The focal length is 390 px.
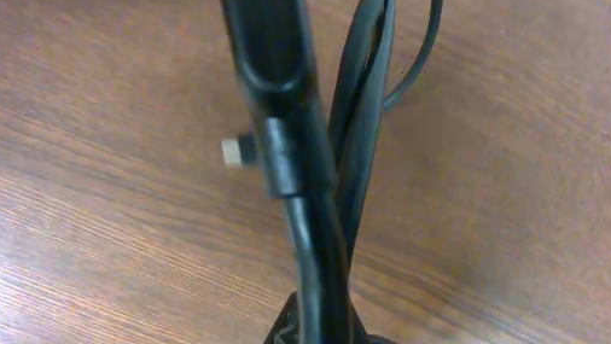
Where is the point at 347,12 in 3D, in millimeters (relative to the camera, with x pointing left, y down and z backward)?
(-28, -107, -263)

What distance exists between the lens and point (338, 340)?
62 millimetres

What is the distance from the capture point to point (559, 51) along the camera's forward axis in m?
0.27

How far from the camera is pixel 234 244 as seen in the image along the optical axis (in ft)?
0.82

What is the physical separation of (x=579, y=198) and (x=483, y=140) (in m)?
0.08

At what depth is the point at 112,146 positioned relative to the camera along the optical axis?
0.814ft

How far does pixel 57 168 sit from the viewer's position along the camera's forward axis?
0.804 feet

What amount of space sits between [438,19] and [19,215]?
0.969ft

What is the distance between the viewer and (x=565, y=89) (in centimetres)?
27.2

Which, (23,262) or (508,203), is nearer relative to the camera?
(23,262)

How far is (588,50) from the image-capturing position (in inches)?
10.83

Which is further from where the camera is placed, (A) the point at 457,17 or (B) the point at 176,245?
(A) the point at 457,17

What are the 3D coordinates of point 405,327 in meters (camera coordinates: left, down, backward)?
(-0.067, 0.104, -0.256)

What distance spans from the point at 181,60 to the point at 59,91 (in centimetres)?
7.5

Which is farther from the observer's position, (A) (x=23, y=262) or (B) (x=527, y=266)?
(B) (x=527, y=266)

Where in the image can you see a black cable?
[359, 141]

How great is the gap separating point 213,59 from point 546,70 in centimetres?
23.3

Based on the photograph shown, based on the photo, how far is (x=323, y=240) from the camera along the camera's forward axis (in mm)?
60
